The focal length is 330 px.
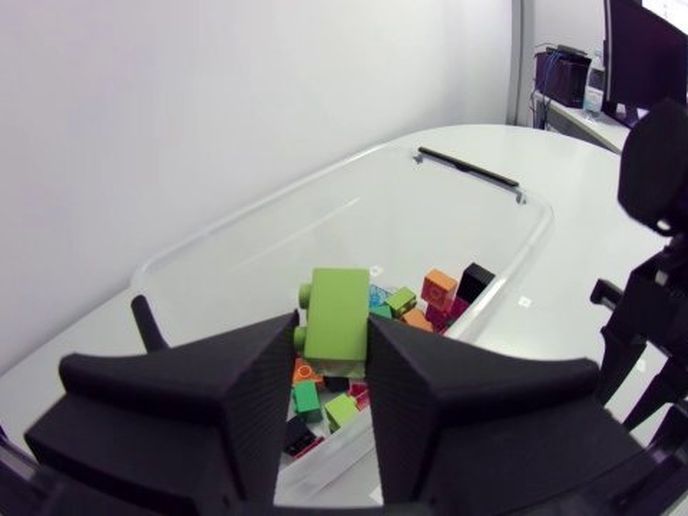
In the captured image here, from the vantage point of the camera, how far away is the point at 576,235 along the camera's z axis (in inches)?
17.64

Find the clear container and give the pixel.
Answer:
[313,181]

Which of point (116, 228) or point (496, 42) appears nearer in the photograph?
point (116, 228)

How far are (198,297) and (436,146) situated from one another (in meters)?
0.666

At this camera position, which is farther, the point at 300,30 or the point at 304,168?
the point at 304,168

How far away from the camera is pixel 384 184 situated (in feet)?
1.088

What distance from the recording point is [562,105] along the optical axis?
3.322 feet

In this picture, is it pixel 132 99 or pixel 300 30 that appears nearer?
pixel 132 99

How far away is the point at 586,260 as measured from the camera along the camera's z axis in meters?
0.405

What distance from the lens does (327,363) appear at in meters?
0.101

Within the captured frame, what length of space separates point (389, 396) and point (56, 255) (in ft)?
1.684

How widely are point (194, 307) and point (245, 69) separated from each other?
1.325ft

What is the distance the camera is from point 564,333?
0.323 metres

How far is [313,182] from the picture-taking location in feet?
0.909

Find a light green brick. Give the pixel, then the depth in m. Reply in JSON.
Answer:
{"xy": [341, 318], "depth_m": 0.101}

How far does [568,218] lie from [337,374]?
560 millimetres

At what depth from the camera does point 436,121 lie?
0.917 metres

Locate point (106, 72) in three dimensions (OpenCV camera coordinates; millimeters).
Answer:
(-313, -240, 291)

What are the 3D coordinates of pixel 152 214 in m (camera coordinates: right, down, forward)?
(-0.301, -0.065, 0.445)
